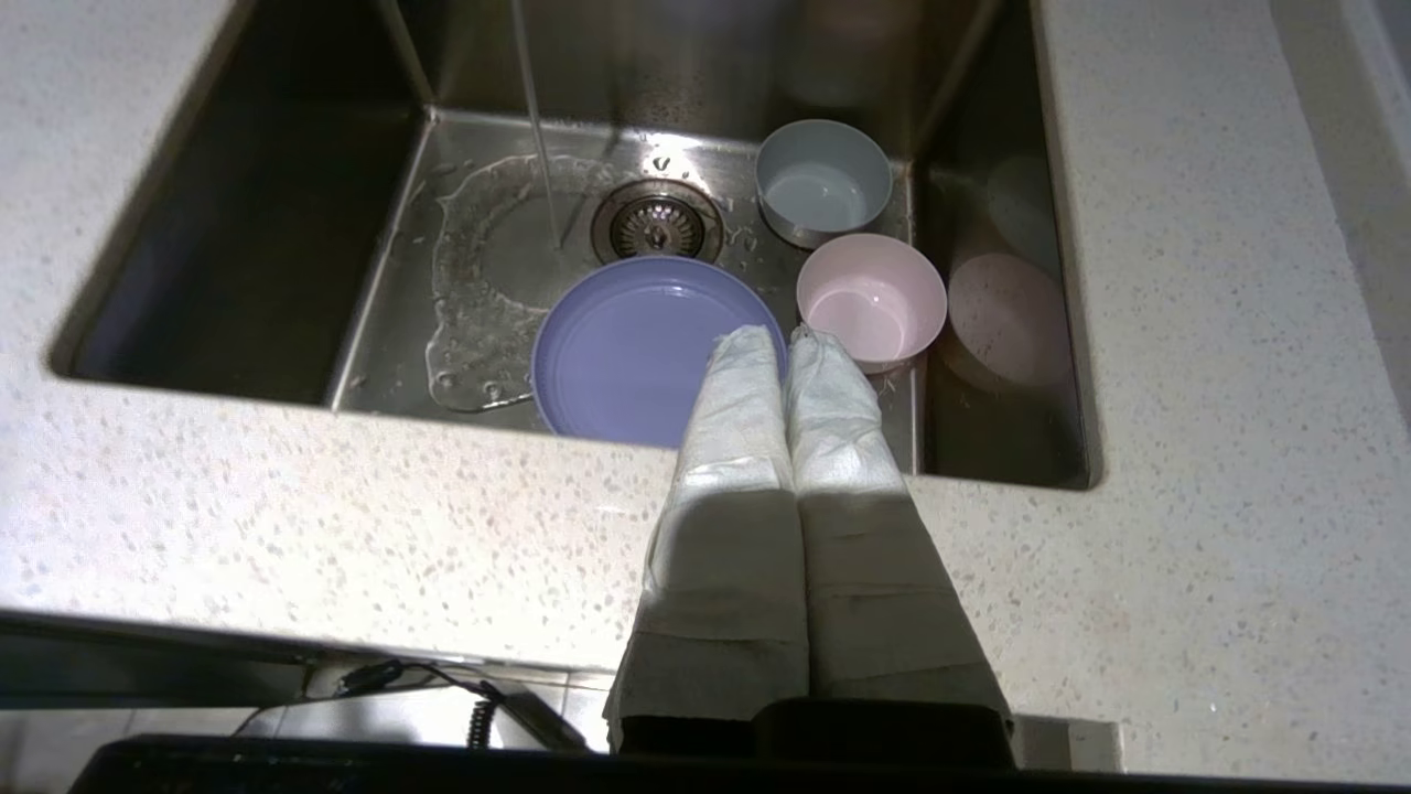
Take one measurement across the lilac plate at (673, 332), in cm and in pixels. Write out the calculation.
True size ≈ 19.5 cm
Opposite edges: (544, 420), (745, 284)
Apparent size = sqrt((745 - 544)^2 + (420 - 284)^2) = 243 px
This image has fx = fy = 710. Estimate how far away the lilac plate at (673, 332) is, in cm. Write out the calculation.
Depth = focal length * true size / apparent size = 710 * 19.5 / 243 = 57.0 cm
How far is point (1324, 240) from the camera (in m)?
0.386
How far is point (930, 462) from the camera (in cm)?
55.2
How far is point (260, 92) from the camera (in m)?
0.449
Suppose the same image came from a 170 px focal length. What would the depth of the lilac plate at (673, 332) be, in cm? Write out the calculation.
Depth = focal length * true size / apparent size = 170 * 19.5 / 243 = 13.6 cm
